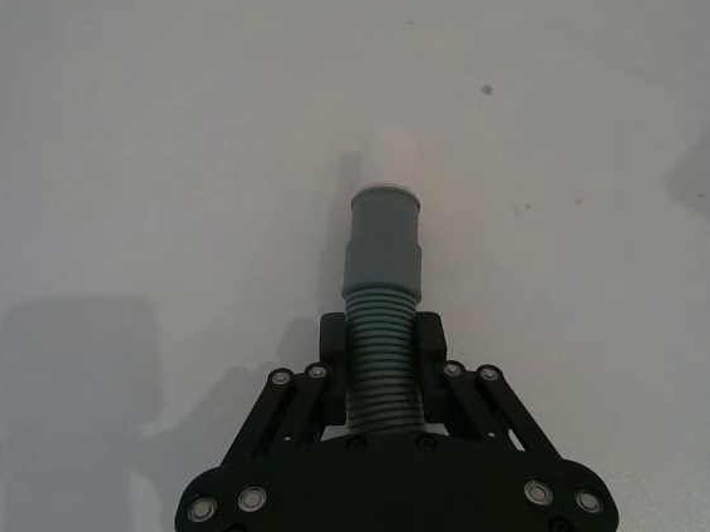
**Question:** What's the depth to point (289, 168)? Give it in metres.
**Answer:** 0.234 metres

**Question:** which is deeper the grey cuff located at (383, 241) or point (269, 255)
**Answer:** point (269, 255)

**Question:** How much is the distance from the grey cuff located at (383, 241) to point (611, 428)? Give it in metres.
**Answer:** 0.104 metres

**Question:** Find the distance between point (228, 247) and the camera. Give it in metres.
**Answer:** 0.216 metres

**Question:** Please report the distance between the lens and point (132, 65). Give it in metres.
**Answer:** 0.265 metres

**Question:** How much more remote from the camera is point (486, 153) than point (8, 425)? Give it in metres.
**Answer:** 0.044 metres

